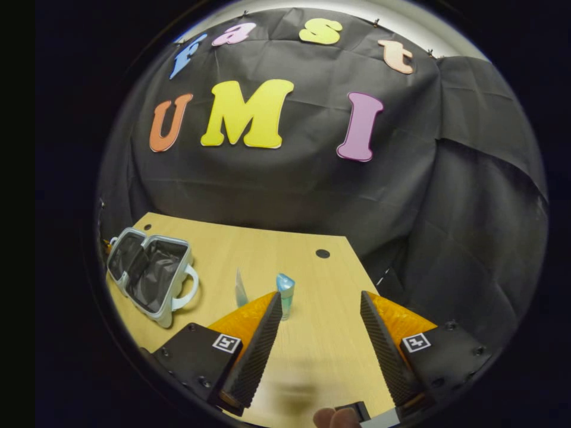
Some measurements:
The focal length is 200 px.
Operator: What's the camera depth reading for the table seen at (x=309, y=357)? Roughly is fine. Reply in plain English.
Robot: Approximately 11 in.
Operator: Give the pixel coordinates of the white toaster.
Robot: I can't spot any white toaster.
